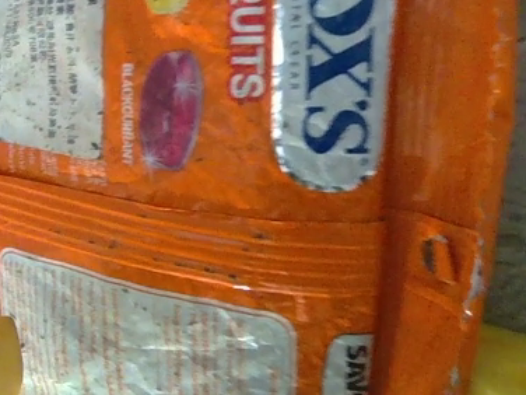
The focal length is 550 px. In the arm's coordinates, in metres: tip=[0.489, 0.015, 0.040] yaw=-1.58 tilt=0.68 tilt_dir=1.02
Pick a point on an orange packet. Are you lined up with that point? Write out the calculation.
Orange packet: at (188, 100)
Going straight down, the gripper lands at: (206, 339)
Gap right in the picture ≈ 0.002 m
Gap up in the picture ≈ 0.041 m
Picture right, in the arm's axes = (cos(yaw), sin(yaw)) = (cos(-1.58), sin(-1.58)) = (-0.009, -1.000)
Picture up, in the arm's axes = (-sin(yaw), cos(yaw)) = (1.000, -0.009)
Move = gap right × picture right + gap up × picture up = 0.002 × (-0.009, -1.000) + 0.041 × (1.000, -0.009) = (0.041, -0.002) m
Goal = tip + move = (0.489, 0.015) + (0.041, -0.002) = (0.530, 0.013) m
Distance to move = √(0.041² + (-0.002)²) = 0.041 m
Lined up (within 0.02 m)? 0.041 ≥ 0.02, so no
